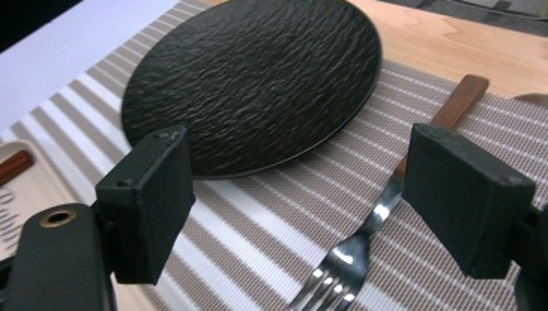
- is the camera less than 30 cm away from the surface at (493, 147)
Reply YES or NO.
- YES
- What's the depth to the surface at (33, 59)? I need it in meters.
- It's 0.401 m away.
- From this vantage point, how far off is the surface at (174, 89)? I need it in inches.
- About 11.0 in from the camera.
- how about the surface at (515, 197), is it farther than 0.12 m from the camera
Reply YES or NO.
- NO
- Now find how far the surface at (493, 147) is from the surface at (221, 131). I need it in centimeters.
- Just about 17.5 cm.
